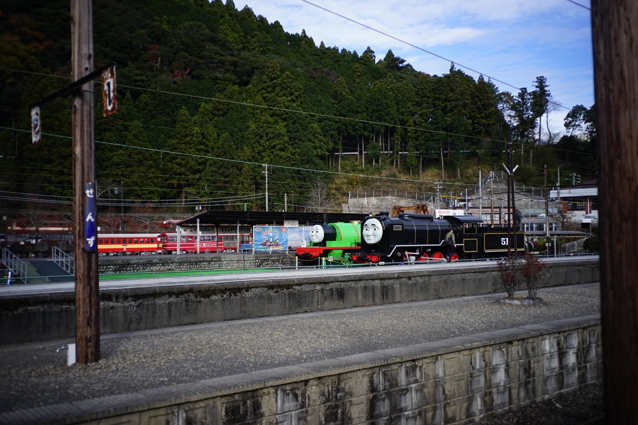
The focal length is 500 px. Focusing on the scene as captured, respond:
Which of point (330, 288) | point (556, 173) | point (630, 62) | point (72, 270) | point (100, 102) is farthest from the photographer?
point (556, 173)

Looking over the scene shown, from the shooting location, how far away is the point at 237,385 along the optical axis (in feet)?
19.4

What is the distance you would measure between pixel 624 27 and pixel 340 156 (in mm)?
66248

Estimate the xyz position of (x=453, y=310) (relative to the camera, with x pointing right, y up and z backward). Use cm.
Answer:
(375, -274, -1395)

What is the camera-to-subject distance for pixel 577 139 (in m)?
65.4

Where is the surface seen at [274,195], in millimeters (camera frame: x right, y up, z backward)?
(-4567, 1693, -51188)

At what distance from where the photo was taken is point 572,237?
46.9 metres

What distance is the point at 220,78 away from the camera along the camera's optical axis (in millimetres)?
72000

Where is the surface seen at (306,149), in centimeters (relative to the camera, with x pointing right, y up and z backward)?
(-141, 728, -5806)

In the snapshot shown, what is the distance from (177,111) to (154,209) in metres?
15.9

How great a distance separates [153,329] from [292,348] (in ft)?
13.5

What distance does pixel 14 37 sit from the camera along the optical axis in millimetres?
17281

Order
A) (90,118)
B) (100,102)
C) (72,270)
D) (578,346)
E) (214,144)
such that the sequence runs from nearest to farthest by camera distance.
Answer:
(90,118), (578,346), (72,270), (100,102), (214,144)

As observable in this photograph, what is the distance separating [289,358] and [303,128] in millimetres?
54303

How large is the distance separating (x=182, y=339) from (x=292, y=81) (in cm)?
6099

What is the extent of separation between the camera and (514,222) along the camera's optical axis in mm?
27031

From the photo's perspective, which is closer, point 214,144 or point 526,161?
point 214,144

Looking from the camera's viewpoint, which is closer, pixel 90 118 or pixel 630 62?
pixel 630 62

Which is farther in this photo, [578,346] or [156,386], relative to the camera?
[578,346]

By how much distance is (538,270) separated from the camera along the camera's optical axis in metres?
15.6

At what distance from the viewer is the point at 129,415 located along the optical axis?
203 inches

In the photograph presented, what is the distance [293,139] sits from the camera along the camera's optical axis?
192ft

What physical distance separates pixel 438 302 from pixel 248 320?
6495 millimetres
